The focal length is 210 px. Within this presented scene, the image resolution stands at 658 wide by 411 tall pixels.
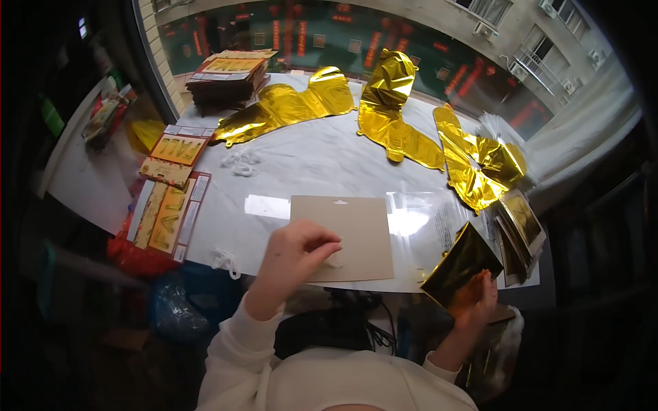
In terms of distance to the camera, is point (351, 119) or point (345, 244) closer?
point (345, 244)

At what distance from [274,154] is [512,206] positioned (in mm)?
650

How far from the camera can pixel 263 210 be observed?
389mm

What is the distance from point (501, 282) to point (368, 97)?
62.9 centimetres

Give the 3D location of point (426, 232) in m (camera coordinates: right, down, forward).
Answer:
(0.194, 0.030, 0.424)

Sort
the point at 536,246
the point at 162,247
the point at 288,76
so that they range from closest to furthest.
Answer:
1. the point at 162,247
2. the point at 536,246
3. the point at 288,76

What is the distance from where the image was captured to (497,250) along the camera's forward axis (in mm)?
442

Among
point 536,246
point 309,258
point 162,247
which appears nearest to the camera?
point 309,258

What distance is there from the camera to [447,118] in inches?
22.93

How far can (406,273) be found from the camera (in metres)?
0.390

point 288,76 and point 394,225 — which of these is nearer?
point 394,225

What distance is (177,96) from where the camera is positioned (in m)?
0.795

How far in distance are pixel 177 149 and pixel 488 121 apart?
93.7 cm

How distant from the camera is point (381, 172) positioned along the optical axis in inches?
18.03

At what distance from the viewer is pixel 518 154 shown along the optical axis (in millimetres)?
464

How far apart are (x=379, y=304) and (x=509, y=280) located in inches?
14.94

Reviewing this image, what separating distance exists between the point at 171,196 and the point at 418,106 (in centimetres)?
74.3

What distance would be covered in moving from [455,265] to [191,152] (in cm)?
57.9

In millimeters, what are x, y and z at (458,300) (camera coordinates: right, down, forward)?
(219, 147, 312)

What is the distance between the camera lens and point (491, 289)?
284mm

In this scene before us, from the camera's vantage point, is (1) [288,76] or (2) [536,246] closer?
(2) [536,246]

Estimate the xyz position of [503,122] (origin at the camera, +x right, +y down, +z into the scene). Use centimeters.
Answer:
(61.6, -35.1, 53.2)

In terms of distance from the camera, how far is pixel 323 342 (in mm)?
416
